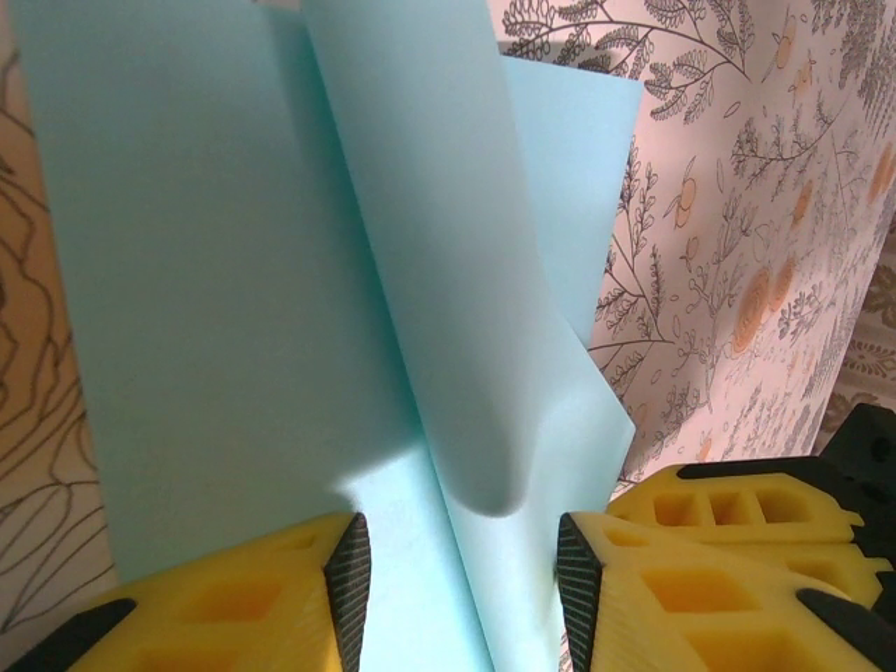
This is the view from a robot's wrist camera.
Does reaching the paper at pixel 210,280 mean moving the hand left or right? left
